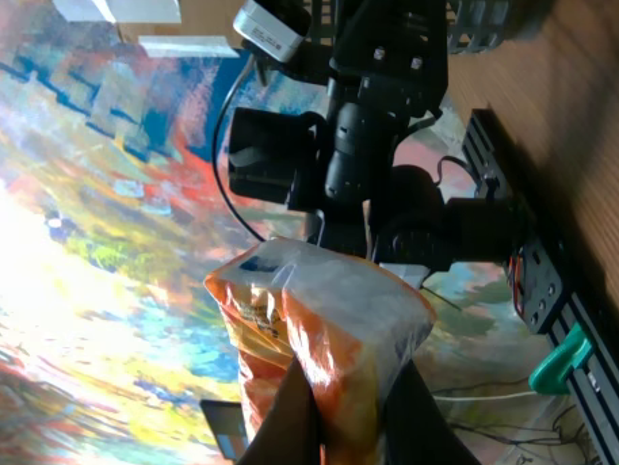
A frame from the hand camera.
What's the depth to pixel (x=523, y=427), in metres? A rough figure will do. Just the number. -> 1.4
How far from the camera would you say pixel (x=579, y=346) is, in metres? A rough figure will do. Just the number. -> 0.3
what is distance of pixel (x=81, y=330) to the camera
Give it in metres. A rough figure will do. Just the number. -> 1.5
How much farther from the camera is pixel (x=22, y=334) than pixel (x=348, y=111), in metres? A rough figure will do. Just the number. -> 1.2
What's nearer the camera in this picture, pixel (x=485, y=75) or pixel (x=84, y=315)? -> pixel (x=485, y=75)
